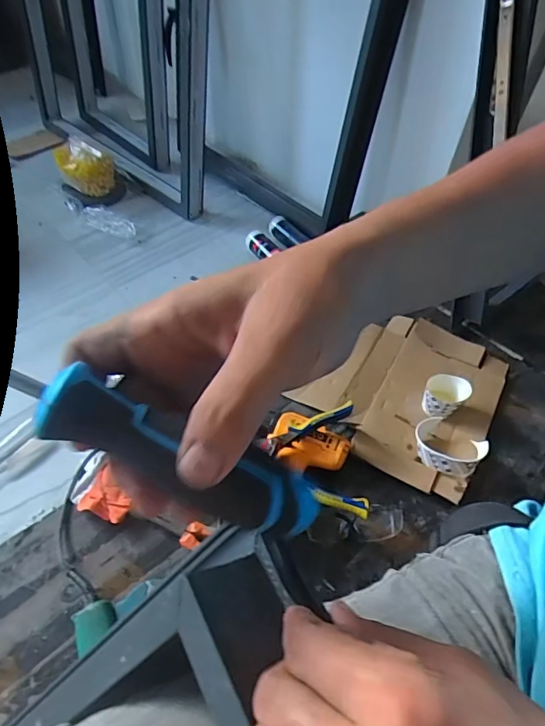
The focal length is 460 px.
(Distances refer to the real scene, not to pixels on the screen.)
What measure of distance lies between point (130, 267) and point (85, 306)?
142mm

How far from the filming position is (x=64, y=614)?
0.587 m

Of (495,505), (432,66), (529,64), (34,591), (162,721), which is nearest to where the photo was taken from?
(162,721)

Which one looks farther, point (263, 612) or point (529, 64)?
point (529, 64)

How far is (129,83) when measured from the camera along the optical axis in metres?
1.615

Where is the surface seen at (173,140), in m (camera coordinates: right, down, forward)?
(-0.266, -0.599, 1.250)

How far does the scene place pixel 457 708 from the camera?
140mm

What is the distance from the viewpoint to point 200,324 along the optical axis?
17.5 centimetres

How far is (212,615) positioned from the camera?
20.0 centimetres

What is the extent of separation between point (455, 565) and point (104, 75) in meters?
1.752

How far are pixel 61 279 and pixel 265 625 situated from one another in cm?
97.2

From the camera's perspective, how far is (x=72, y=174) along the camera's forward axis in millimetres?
1094

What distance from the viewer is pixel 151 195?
1.185 meters

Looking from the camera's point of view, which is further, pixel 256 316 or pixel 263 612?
pixel 263 612

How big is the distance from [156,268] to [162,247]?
72 millimetres

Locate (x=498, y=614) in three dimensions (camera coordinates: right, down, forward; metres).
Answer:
(0.134, 0.150, 0.276)

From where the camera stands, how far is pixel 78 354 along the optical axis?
0.188m

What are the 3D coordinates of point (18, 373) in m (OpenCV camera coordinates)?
(-0.465, 0.019, 0.851)

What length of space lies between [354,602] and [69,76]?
70.22 inches

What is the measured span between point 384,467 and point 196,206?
0.771 metres

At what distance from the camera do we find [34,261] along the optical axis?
105.3cm

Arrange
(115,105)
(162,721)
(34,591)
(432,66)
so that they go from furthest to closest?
1. (115,105)
2. (432,66)
3. (34,591)
4. (162,721)

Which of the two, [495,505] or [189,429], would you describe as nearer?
[189,429]
